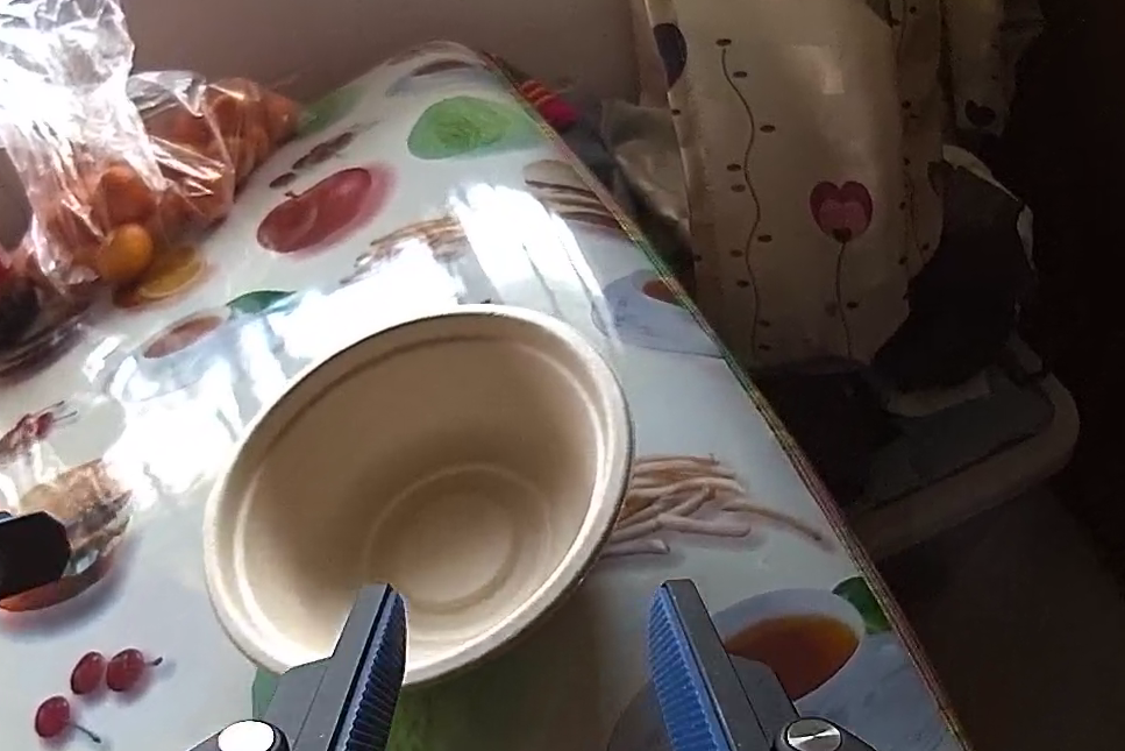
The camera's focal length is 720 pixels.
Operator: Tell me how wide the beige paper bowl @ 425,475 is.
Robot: The physical width of the beige paper bowl @ 425,475 comes out to 128 mm.
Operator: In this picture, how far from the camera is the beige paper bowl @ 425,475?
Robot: The distance between the lens and the beige paper bowl @ 425,475 is 251 mm.
